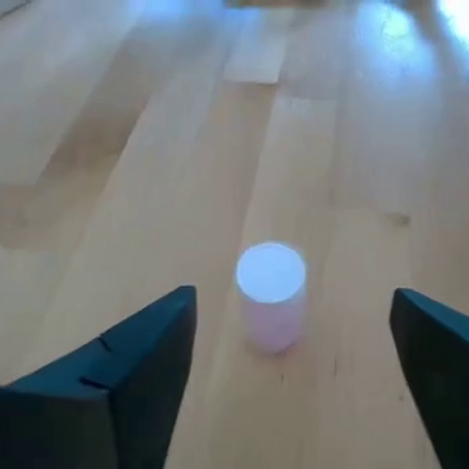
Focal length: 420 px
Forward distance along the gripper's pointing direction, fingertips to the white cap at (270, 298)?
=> ~4.1 cm
